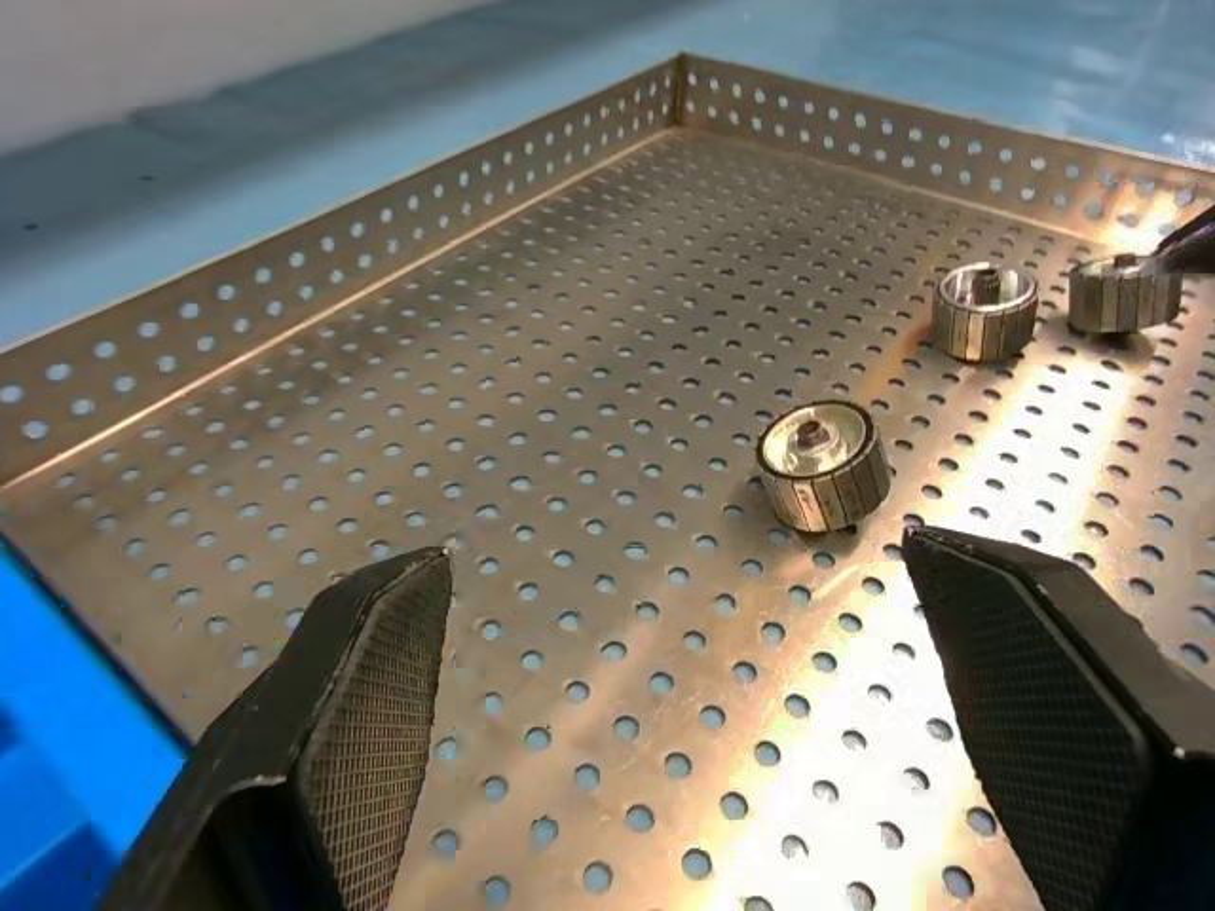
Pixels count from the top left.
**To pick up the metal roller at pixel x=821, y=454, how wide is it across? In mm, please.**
37 millimetres.

